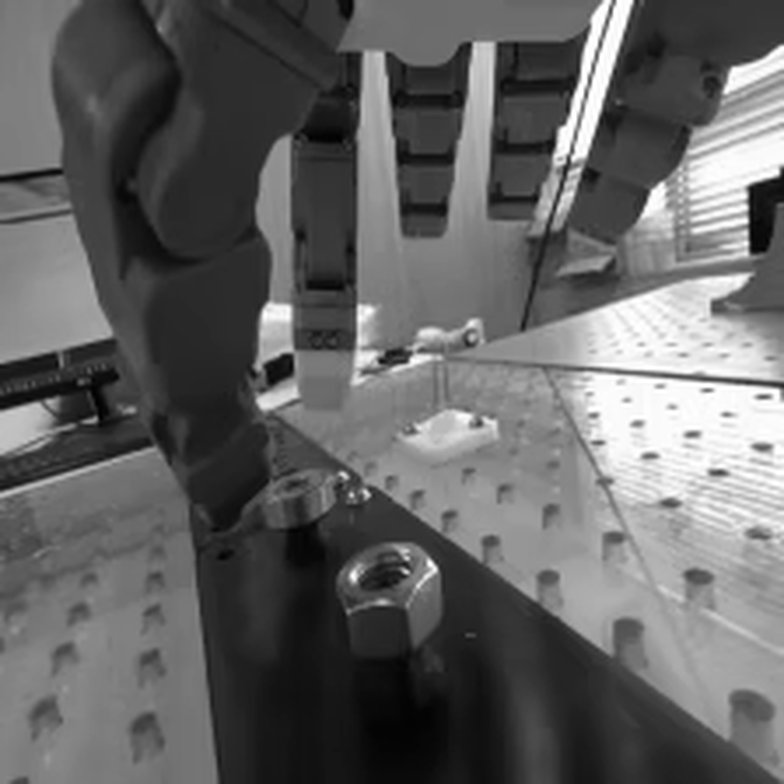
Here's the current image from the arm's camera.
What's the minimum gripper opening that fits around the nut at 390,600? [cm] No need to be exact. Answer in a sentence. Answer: It measures about 2 cm.
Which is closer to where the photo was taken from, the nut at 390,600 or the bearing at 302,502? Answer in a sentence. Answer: It's the nut.
